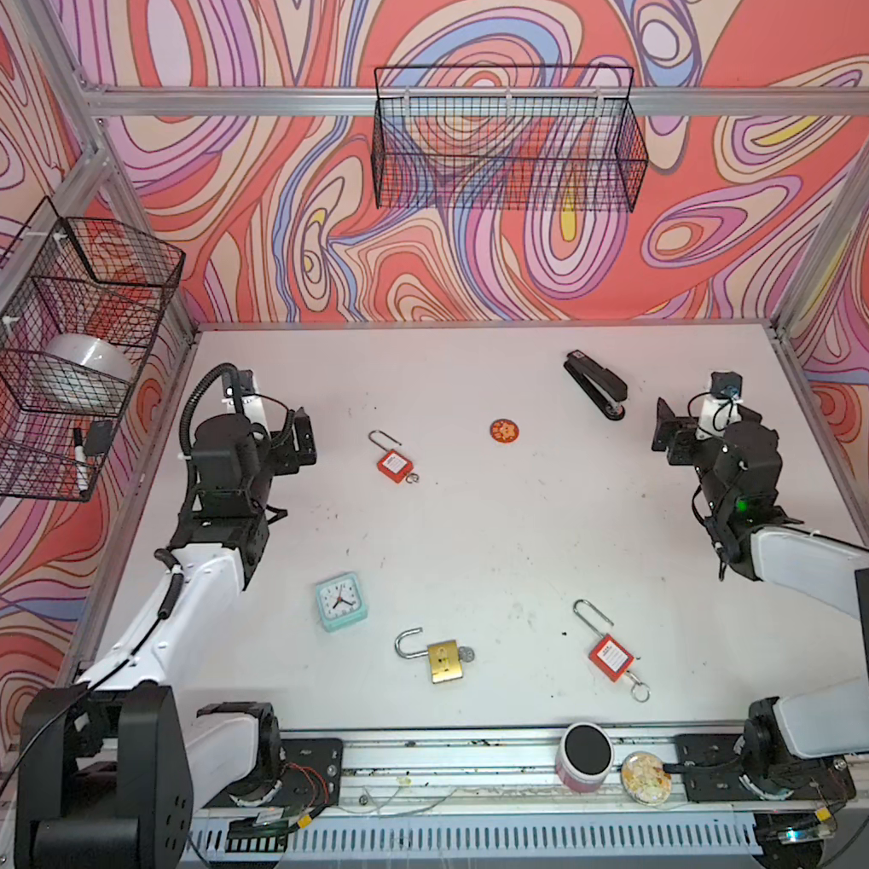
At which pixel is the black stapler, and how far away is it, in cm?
(608, 391), 108.3 cm
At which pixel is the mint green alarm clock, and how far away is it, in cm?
(342, 605), 85.8 cm
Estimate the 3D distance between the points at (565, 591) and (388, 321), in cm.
64.3
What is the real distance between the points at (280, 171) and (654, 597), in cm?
88.4
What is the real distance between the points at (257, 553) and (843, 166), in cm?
108.2
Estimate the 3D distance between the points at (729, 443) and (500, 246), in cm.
60.2
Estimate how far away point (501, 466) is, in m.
1.035
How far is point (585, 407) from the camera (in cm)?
112.9
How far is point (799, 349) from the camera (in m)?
1.256
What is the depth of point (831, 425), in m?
1.147
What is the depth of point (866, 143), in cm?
100.3
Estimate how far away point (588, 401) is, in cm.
112.2
